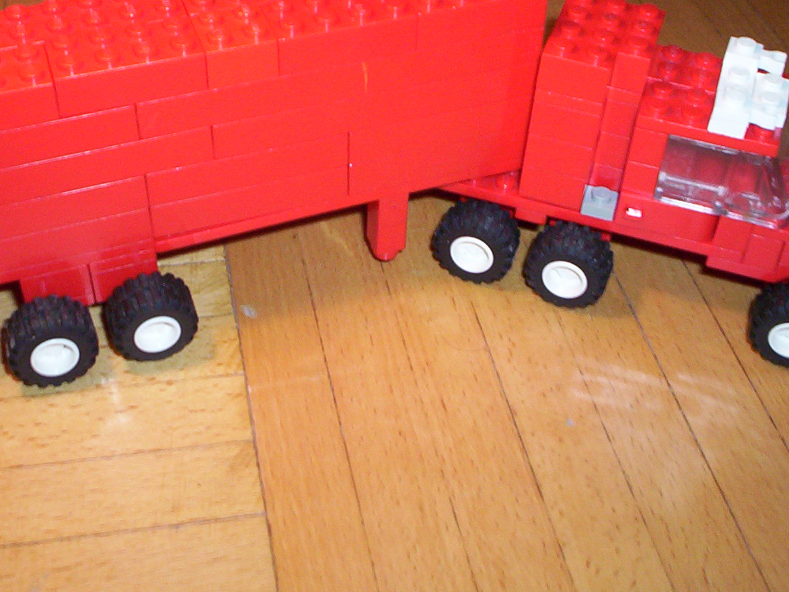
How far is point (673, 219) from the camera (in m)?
0.29
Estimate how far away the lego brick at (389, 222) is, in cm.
30.9
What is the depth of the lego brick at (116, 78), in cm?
26.3
